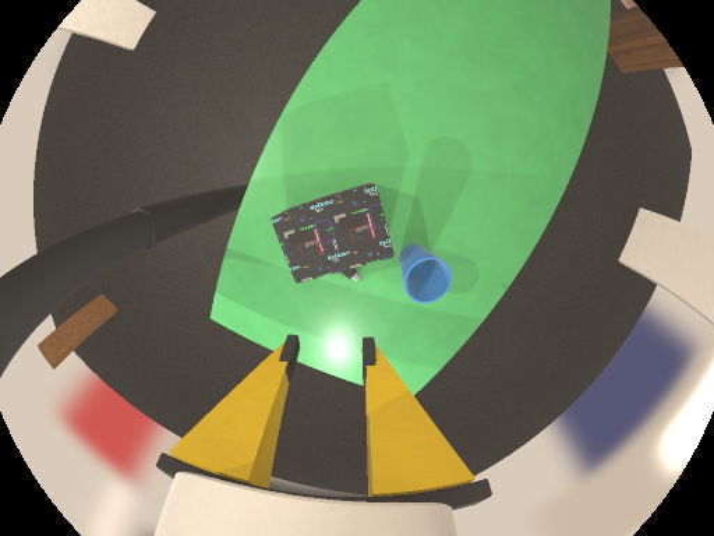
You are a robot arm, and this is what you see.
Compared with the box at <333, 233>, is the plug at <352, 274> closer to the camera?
no
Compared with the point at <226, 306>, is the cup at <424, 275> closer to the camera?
yes
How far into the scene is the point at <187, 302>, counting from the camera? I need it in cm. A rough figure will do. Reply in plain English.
In this image, the depth of the point at <187, 302> is roughly 147 centimeters.
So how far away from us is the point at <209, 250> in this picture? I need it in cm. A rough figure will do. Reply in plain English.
The point at <209, 250> appears at a camera distance of 133 centimeters.
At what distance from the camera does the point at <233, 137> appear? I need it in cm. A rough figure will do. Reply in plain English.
Relative to the camera, the point at <233, 137> sits at a depth of 108 centimeters.
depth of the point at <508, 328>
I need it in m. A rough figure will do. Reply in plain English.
The z-distance from the camera to the point at <508, 328> is 1.58 meters.
